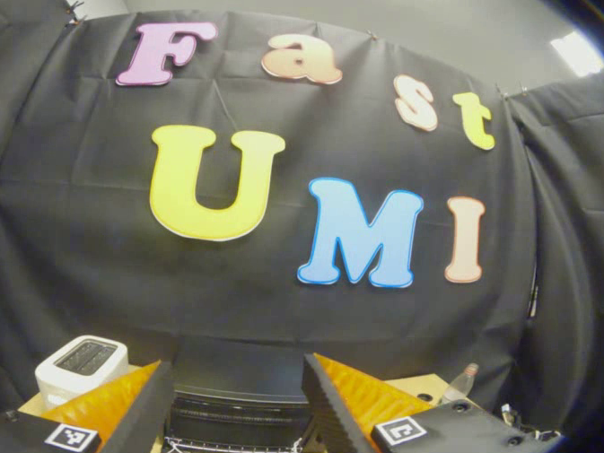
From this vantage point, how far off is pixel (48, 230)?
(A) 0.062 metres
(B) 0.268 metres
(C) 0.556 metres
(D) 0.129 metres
C
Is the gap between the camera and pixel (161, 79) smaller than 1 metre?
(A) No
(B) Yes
B
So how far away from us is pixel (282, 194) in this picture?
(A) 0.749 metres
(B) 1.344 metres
A
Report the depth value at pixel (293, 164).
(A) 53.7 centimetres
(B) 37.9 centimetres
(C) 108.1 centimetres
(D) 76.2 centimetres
D
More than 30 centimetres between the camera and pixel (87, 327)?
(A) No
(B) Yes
B
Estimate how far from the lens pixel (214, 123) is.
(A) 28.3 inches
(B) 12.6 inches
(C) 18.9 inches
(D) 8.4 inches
A
